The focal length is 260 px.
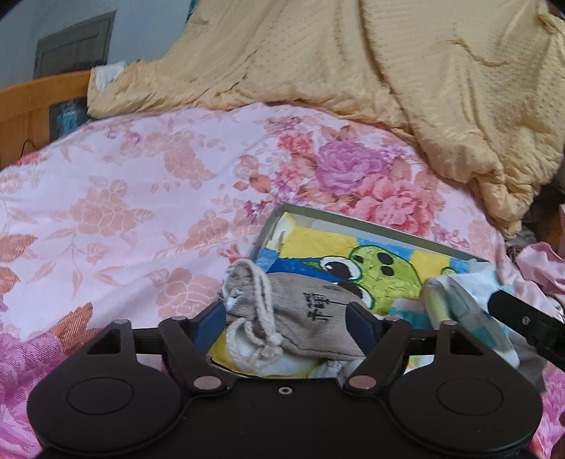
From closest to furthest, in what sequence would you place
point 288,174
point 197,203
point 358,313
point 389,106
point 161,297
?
point 358,313
point 161,297
point 197,203
point 288,174
point 389,106

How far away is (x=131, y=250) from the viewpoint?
0.211 meters

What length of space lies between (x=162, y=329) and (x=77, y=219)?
179 mm

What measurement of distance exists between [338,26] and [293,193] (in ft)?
1.683

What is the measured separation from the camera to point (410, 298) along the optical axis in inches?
11.37

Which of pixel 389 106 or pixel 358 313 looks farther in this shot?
pixel 389 106

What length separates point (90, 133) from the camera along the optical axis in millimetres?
253

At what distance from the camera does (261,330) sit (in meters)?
0.165

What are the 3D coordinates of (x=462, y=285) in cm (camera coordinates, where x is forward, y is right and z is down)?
(15.6, 12.6, 3.0)

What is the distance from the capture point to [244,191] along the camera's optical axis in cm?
34.7

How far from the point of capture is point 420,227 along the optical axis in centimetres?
38.6

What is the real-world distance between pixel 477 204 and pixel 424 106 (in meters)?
0.229

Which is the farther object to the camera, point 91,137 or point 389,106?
point 389,106

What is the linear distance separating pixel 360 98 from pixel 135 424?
55.4cm

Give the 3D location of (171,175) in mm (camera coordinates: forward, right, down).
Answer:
(306, -146, -87)

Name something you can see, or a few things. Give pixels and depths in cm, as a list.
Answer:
- bed (116, 198): 22.9 cm
- grey pouch (303, 311): 18.2 cm

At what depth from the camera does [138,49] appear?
0.805 m

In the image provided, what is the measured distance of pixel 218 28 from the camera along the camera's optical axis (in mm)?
585
